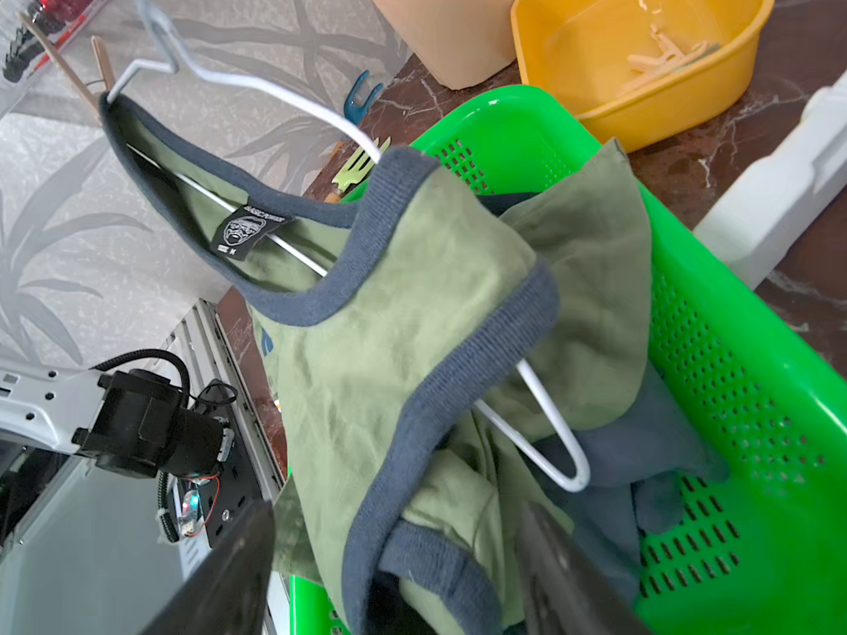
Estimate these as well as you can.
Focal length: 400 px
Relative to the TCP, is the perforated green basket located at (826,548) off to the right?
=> yes
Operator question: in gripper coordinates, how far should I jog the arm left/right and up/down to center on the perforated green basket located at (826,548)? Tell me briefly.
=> You'd move 15.8 cm to the right and 5.8 cm down.
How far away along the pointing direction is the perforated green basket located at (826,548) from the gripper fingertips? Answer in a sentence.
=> Along the gripper's pointing direction, the perforated green basket located at (826,548) lies ahead of the fingertips by 3.1 cm.
